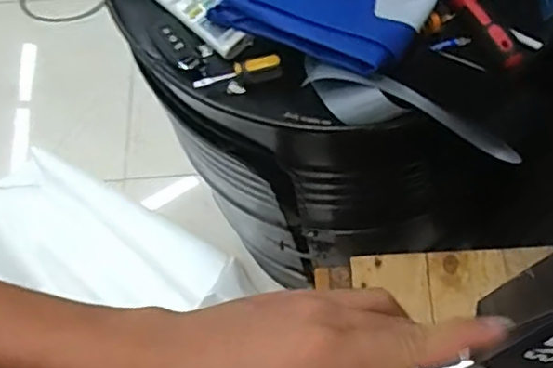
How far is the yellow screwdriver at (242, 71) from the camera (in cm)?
62.8
